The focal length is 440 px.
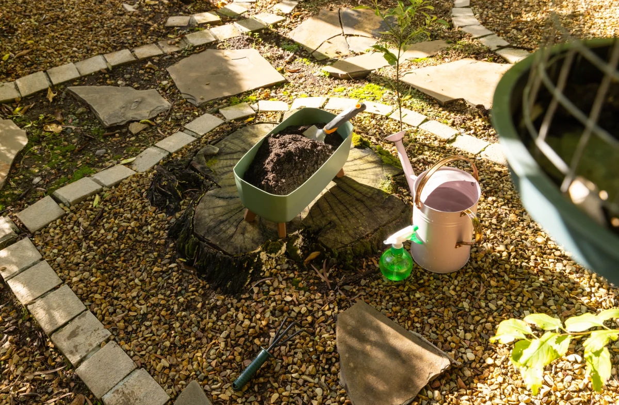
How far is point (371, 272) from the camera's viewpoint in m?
2.43

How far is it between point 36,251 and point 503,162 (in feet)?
9.81

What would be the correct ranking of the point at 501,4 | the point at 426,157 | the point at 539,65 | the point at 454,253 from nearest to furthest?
the point at 539,65
the point at 454,253
the point at 426,157
the point at 501,4

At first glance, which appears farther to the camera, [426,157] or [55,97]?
[55,97]

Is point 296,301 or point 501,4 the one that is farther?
point 501,4

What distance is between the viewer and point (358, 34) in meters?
4.49

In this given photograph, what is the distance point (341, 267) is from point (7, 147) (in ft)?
8.69

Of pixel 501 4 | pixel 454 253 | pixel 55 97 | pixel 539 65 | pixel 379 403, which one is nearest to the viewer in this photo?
pixel 539 65

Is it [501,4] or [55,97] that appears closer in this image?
[55,97]

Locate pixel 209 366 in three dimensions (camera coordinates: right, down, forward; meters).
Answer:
(-0.48, 0.79, 2.12)

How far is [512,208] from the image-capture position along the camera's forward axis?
8.89ft

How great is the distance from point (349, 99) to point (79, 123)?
7.14 ft

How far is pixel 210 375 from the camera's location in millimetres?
2084

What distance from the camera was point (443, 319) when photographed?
7.31 ft

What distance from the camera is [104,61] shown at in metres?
4.07

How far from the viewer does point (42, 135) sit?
3.42 meters

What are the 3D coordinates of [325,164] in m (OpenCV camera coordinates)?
(0.08, -0.20, 2.30)

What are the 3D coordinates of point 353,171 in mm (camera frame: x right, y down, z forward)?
(279, -194, 2785)

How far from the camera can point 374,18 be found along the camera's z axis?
471cm

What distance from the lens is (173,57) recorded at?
423 cm

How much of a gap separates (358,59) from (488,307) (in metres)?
2.63

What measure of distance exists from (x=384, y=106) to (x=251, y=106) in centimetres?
106

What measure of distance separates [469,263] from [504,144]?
1.93m
